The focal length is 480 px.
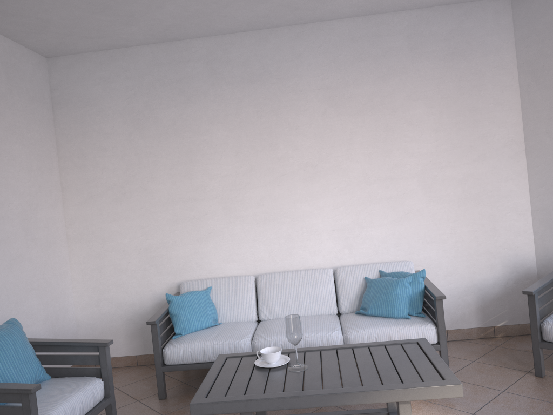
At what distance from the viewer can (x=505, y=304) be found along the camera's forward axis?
4144 mm

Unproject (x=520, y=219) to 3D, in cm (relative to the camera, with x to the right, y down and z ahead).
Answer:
(210, 10, 412)

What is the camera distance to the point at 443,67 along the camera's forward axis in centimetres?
414

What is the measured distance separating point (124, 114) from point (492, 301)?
366 cm

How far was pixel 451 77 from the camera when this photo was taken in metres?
4.13

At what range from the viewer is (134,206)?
4.37 meters

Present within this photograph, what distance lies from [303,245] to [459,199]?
1.42 m

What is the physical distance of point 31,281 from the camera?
12.5 ft

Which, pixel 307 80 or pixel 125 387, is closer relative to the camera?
pixel 125 387

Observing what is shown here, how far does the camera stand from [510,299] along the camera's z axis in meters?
4.14

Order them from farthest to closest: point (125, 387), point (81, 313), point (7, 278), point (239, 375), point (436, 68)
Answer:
point (81, 313), point (436, 68), point (125, 387), point (7, 278), point (239, 375)

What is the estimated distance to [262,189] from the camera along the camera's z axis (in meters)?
4.28

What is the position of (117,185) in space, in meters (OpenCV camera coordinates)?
(-1.45, -0.20, 4.38)

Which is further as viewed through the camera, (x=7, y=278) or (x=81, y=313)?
(x=81, y=313)

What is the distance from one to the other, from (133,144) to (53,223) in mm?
994

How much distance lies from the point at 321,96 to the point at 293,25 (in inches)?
26.5

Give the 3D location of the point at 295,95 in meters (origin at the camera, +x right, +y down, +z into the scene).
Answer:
(0.17, -0.99, 4.24)

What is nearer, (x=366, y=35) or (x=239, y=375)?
(x=239, y=375)

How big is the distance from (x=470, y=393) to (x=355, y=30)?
3.01 meters

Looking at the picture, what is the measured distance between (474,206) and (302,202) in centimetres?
149

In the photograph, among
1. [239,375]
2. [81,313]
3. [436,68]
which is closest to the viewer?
[239,375]

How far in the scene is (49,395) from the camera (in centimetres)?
273

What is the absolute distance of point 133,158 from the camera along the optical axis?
14.3ft
